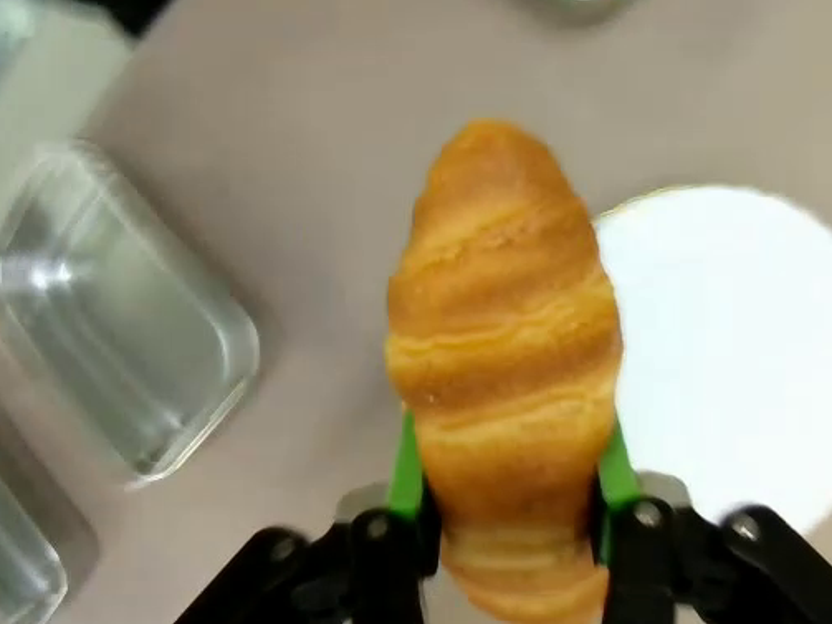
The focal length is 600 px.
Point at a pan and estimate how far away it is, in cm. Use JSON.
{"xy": [111, 318], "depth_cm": 34.3}
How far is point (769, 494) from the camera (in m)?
0.32
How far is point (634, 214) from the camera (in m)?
0.31
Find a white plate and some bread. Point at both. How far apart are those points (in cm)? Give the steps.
White plate: pixel (756, 351), depth ≈ 31.8 cm
Bread: pixel (505, 315), depth ≈ 11.4 cm
Difference in the image plane ≈ 16.3 cm
Depth difference = 31.8 - 11.4 = 20.4 cm
Straight-line distance = √(difference in the image plane² + depth difference²) = √(16.3² + 20.4²) = 26.1 cm
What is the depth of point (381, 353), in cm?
33.7
